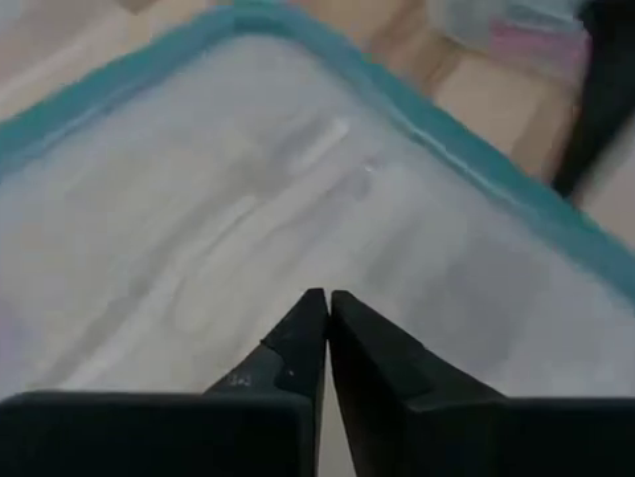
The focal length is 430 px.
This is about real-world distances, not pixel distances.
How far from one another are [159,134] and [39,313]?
79 millimetres

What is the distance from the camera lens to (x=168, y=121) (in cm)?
16.8

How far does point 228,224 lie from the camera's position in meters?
0.15

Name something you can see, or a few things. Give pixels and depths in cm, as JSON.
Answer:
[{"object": "teal-rimmed lid", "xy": [249, 199], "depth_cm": 15.8}]

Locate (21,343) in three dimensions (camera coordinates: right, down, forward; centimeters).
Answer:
(-9.3, 3.3, 12.6)

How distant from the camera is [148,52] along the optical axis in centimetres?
18.3

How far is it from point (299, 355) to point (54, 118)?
5.98 inches

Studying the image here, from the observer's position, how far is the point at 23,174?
0.15 m

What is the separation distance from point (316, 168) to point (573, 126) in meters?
0.12

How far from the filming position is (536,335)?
0.514 feet

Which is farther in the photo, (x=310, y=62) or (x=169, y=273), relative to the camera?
(x=310, y=62)

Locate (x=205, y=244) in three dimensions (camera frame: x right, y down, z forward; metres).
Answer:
(-0.040, 0.002, 0.149)

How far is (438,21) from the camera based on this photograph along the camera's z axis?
211 millimetres

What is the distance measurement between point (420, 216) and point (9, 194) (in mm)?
152

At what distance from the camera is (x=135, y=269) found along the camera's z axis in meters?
0.14

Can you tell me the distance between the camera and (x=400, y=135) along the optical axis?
0.18 meters
